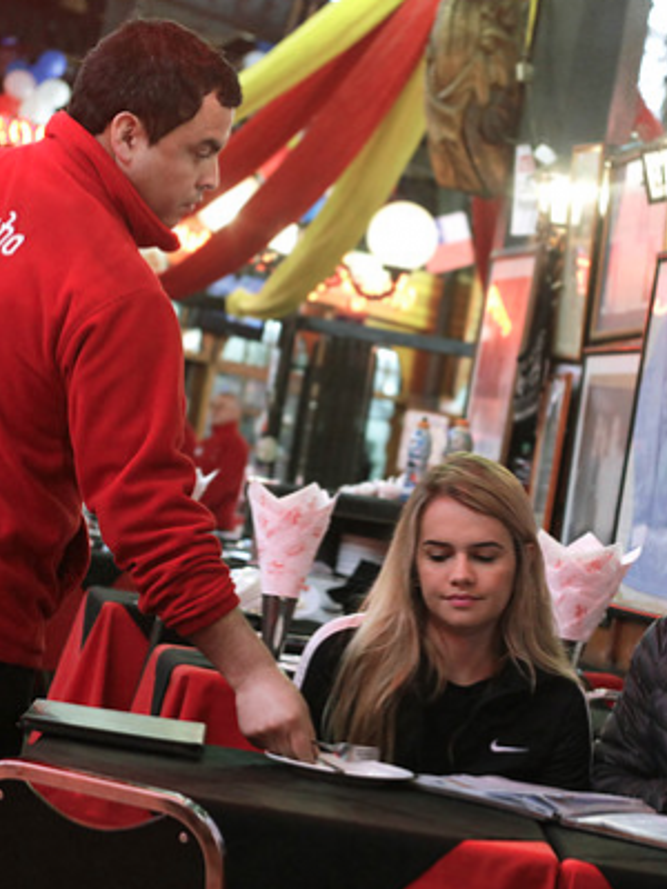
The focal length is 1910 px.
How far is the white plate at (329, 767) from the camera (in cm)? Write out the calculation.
Endpoints: (263, 756), (412, 774)
Real span ≈ 21.2 cm
Apparent span = √((412 - 263)² + (774 - 756)²) = 150 px
Depth = focal length × real span / apparent span = 1910 × 21.2 / 150 = 269.9 cm
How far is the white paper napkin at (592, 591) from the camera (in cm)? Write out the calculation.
Endpoints: (584, 533), (584, 643)
Real span ≈ 23.8 cm
Apparent span = 643 - 533 = 110 px
Depth = focal length × real span / apparent span = 1910 × 23.8 / 110 = 413.3 cm
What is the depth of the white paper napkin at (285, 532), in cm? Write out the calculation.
Endpoints: (297, 490), (296, 599)
Real span ≈ 22.2 cm
Apparent span = √((297 - 296)² + (599 - 490)²) = 109 px
Depth = focal length × real span / apparent span = 1910 × 22.2 / 109 = 389.0 cm
